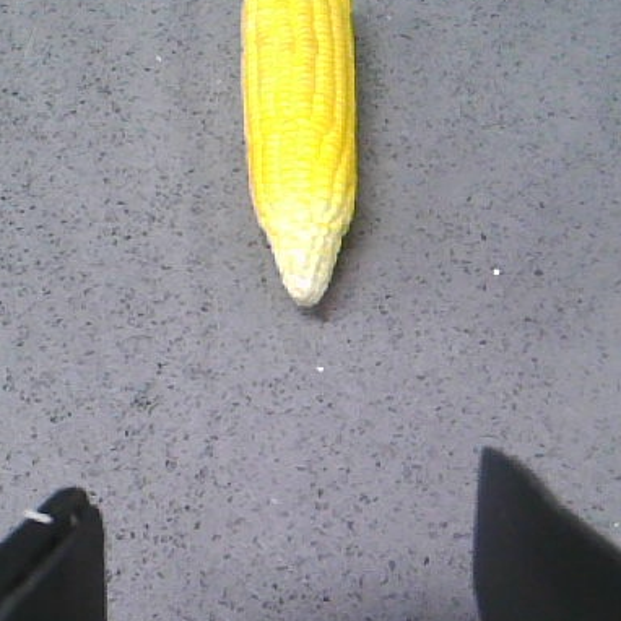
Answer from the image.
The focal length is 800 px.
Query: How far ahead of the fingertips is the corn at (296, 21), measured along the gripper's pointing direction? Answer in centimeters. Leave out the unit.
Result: 26.3
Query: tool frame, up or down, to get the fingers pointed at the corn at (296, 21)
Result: up
